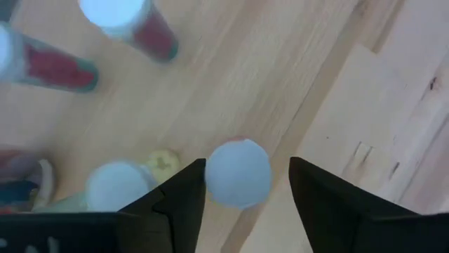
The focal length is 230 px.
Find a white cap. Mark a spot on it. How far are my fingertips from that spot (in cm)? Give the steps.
Where the fingertips would meet: pixel (247, 168), depth ~ 11.0 cm
White cap: pixel (116, 15), depth ~ 8.8 cm
Forward = object depth - fingertip depth = 8.8 - 11.0 = -2.2 cm
Right of the fingertips ~ -5.3 cm
Down from the fingertips ~ -6.3 cm
Total distance = sqrt(forward**2 + right**2 + down**2) = sqrt((-2.2)**2 + (-5.3)**2 + (-6.3)**2) = 8.5 cm
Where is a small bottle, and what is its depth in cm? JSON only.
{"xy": [35, 64], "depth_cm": 10.3}
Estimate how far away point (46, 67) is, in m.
0.110
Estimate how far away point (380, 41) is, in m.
0.188
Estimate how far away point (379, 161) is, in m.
0.192
